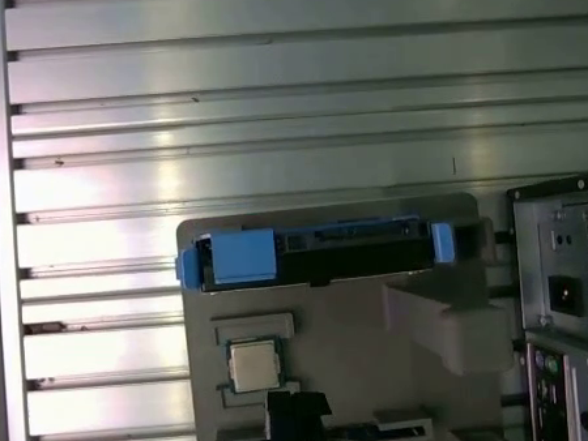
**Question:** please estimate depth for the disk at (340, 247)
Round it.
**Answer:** 22 centimeters.

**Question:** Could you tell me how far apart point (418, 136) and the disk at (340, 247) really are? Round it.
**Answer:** 19 centimeters.

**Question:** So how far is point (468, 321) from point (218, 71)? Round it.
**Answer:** 25 centimeters.

